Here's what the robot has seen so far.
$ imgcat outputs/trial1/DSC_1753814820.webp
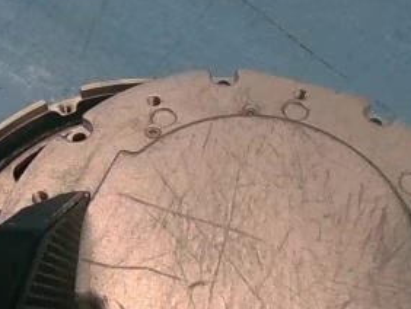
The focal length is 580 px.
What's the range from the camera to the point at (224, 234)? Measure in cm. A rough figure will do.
Approximately 10 cm
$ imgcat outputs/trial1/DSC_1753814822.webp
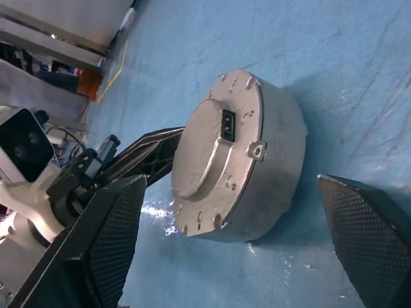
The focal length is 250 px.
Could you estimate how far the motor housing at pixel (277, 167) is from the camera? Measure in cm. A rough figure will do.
Approximately 11 cm
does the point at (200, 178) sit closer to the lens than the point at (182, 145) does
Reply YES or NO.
YES
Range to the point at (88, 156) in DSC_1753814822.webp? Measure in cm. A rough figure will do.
Approximately 19 cm
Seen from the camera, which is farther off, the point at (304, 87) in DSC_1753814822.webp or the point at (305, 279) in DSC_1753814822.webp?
The point at (304, 87) in DSC_1753814822.webp
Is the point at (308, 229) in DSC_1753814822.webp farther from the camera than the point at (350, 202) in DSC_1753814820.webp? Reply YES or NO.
YES
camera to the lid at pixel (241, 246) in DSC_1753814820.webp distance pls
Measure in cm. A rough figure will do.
Approximately 10 cm
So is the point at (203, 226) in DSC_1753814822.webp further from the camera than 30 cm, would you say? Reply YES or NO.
NO
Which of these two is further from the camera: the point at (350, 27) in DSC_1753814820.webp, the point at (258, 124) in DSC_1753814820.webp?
The point at (350, 27) in DSC_1753814820.webp
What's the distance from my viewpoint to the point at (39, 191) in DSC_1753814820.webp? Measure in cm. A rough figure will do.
Approximately 10 cm
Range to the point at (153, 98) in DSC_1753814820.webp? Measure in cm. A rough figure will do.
Approximately 12 cm
